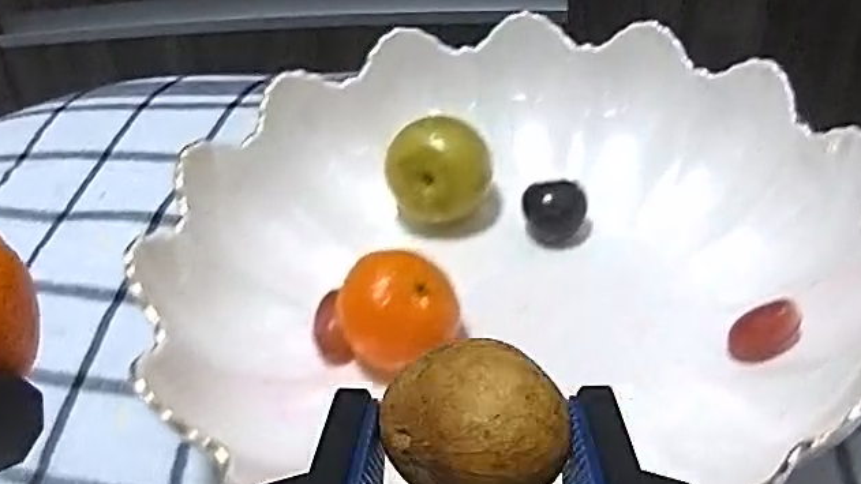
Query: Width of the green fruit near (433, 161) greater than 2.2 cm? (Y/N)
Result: Y
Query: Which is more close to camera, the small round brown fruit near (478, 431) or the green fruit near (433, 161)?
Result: The small round brown fruit
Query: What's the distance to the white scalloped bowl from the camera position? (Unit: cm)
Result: 35.8 cm
